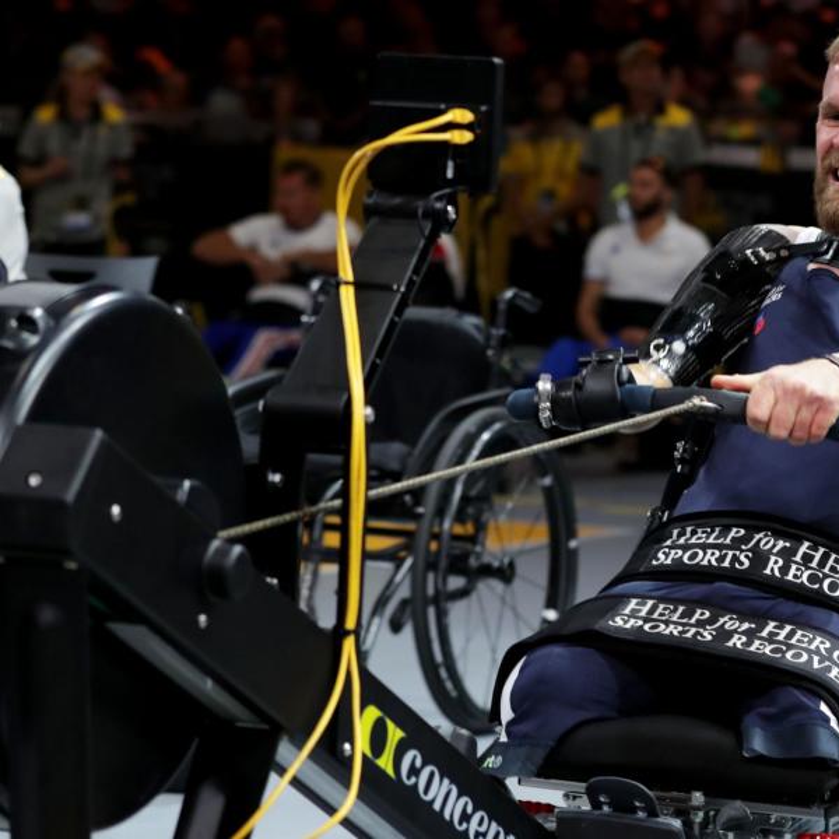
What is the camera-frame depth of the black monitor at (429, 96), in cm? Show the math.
Edges: (430, 54), (430, 194)
True size across the line of sight ~ 16.9 cm
Apparent size = 194 - 54 = 140 px
Focal length ~ 4260 px
Depth = focal length * true size / apparent size = 4260 * 16.9 / 140 = 514.2 cm
